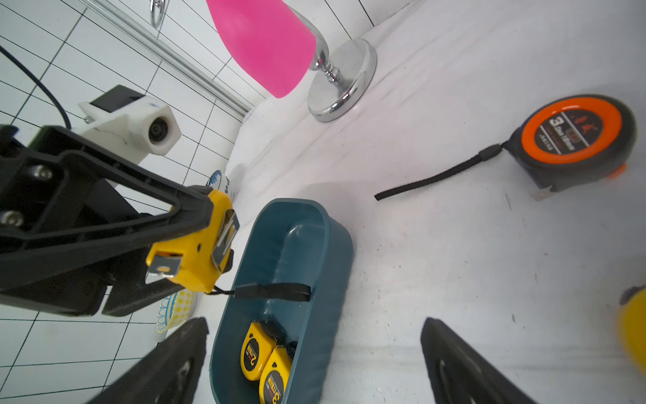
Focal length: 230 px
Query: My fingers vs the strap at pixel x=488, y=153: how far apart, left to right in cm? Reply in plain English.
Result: Measured left/right from the fingertips, the strap at pixel x=488, y=153 sits 16.0 cm to the right.
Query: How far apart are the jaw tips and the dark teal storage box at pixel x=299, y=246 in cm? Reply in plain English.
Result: Right now, the dark teal storage box is 26.1 cm from the gripper tips.
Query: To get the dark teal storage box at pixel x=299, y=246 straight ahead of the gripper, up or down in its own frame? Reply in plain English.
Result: In the gripper's own frame, the vertical direction toward the dark teal storage box at pixel x=299, y=246 is down.
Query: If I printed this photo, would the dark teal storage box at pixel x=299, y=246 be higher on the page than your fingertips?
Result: Yes.
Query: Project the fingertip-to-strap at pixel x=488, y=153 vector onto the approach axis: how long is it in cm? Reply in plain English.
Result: The fingertips would draw level with the strap at pixel x=488, y=153 after a forward move of 14.5 cm.
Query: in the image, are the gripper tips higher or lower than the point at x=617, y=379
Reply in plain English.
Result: The gripper tips are higher in the image.
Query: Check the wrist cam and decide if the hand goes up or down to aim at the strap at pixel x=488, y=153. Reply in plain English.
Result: To face the strap at pixel x=488, y=153 head-on, the arm should shift in its camera frame up.
